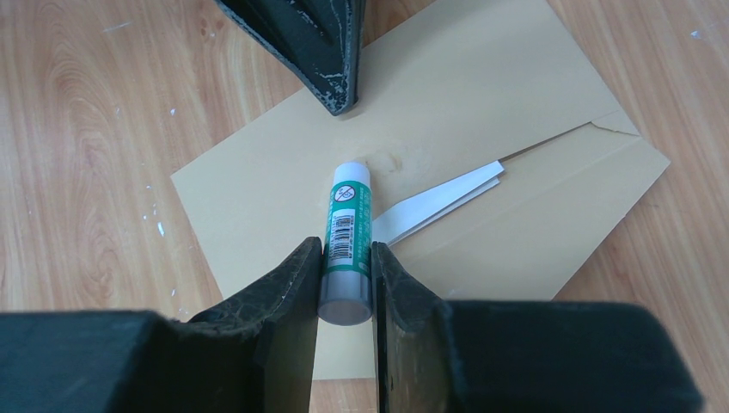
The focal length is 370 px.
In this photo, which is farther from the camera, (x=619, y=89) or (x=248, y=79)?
(x=248, y=79)

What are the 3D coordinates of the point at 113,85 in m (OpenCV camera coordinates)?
(-0.155, -0.075, 0.230)

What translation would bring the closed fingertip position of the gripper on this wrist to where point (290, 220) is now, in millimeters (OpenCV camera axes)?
(-32, -9, 50)

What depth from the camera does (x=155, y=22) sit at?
0.225m

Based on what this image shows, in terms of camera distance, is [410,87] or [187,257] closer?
[410,87]

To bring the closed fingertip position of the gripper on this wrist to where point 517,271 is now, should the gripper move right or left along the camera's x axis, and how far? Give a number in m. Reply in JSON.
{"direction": "right", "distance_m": 0.080}

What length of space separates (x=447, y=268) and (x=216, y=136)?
148 mm

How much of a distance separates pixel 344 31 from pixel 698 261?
0.605 feet

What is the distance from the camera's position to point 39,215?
0.238 m

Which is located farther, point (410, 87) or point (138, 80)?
point (138, 80)

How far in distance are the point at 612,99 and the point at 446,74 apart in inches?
3.03

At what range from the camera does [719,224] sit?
15.9 centimetres

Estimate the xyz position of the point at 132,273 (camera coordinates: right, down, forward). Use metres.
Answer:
(-0.137, 0.041, 0.221)

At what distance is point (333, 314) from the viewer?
12.6 centimetres

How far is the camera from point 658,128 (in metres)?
0.165

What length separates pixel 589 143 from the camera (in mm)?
171

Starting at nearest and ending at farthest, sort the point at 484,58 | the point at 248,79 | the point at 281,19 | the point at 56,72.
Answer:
the point at 281,19
the point at 484,58
the point at 248,79
the point at 56,72

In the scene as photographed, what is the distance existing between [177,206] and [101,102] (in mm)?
87

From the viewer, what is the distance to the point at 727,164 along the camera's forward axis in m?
0.159

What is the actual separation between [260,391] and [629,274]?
6.78 inches

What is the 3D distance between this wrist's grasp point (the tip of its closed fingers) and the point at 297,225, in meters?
0.057

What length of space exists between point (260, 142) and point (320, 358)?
12.1 centimetres

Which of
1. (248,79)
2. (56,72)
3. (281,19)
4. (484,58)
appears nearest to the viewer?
(281,19)

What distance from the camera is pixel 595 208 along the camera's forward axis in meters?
0.169

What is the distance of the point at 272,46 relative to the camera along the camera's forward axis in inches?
6.44

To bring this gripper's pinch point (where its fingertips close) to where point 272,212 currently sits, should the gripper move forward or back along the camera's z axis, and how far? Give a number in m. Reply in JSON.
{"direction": "forward", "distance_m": 0.052}

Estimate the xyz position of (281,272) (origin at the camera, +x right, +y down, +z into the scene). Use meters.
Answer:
(-0.023, 0.020, 0.107)
